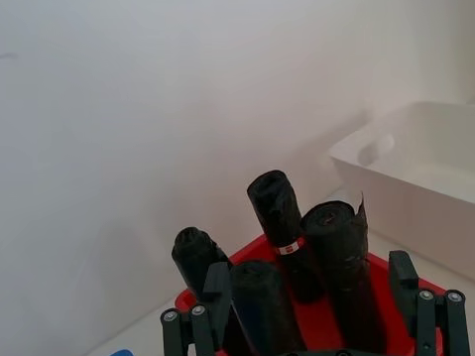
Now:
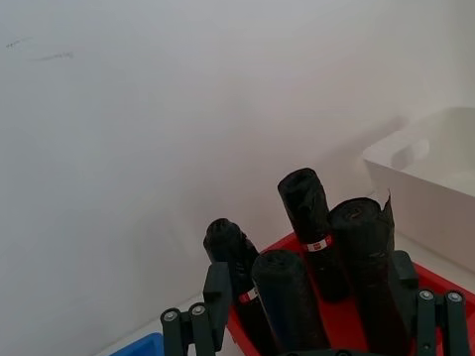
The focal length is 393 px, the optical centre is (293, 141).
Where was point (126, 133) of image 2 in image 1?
[82, 140]
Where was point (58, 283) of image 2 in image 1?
[11, 304]
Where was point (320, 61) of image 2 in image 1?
[285, 59]
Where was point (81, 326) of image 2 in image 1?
[40, 348]
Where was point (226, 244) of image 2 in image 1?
[196, 254]
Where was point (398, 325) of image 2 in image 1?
[373, 325]
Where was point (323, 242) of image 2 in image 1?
[295, 245]
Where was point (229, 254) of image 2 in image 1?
[200, 264]
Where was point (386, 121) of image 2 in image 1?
[351, 117]
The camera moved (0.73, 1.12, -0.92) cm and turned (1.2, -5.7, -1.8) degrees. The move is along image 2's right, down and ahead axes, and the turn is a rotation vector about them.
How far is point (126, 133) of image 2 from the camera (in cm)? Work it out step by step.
Same point in image 1: (82, 140)
Lens distortion: small
Corrected for the turn = (82, 140) rotated by (-1.2, 5.7, 1.8) degrees = (130, 142)
Disparity in y = 142 - 133 = 9 px, too small to triangulate
Depth ≈ 46.4 cm
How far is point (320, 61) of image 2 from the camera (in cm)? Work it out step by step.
Same point in image 1: (285, 59)
Lens distortion: small
Corrected for the turn = (285, 59) rotated by (-1.2, 5.7, 1.8) degrees = (327, 68)
Disparity in x = 327 - 320 = 7 px, too small to triangulate
Depth ≈ 57.2 cm
